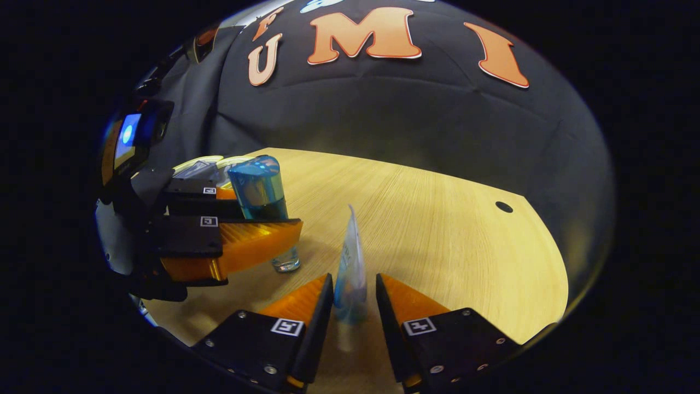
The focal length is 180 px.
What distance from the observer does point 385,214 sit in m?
0.296

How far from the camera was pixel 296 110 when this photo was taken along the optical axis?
0.551 m

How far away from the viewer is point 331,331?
123 mm

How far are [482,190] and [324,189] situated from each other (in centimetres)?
39.9

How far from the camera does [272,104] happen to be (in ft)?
1.898

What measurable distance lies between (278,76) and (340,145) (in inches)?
16.74

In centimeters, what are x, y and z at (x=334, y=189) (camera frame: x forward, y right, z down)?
(37.2, -3.7, -3.0)

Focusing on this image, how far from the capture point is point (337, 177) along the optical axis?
426 mm

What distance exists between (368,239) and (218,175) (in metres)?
0.418

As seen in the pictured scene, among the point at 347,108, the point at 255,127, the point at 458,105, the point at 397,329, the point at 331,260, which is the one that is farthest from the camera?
the point at 255,127

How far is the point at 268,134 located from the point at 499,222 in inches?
35.65

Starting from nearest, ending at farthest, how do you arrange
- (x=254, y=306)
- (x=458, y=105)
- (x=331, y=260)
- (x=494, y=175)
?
(x=254, y=306) < (x=331, y=260) < (x=458, y=105) < (x=494, y=175)

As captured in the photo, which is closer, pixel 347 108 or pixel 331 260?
pixel 331 260

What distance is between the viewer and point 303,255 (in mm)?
214

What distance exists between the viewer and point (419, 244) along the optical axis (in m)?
0.230

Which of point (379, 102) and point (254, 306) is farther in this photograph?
point (379, 102)

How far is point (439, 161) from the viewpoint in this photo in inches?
17.28

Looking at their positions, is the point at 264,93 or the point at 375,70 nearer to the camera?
the point at 375,70

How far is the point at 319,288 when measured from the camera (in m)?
0.119

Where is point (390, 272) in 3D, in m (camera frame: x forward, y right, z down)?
(0.191, 0.046, 0.095)

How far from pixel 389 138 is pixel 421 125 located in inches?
4.17

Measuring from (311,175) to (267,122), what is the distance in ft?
1.589

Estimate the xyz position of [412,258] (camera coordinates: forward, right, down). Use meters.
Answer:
(0.208, 0.079, 0.084)
